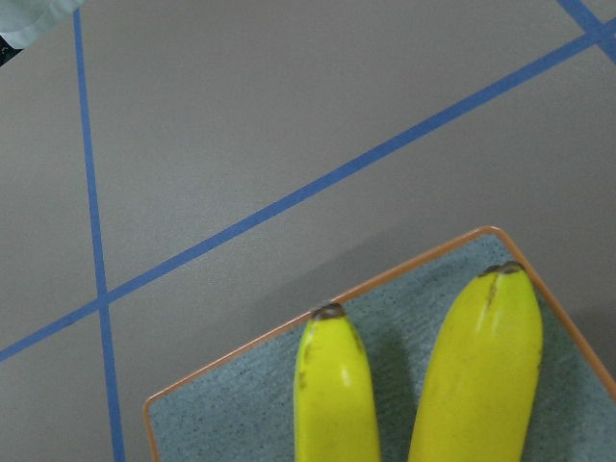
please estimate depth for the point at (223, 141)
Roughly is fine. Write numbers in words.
thirty-eight centimetres

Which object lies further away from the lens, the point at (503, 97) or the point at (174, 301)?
the point at (174, 301)

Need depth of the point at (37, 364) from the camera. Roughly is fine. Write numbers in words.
thirty-nine centimetres

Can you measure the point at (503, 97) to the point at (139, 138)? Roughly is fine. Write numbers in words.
thirty-one centimetres

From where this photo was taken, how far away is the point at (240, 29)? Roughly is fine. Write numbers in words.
thirty-nine centimetres

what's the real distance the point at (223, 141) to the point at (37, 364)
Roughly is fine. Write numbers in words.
twenty-five centimetres

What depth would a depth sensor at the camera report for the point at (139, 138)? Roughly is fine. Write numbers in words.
forty-one centimetres

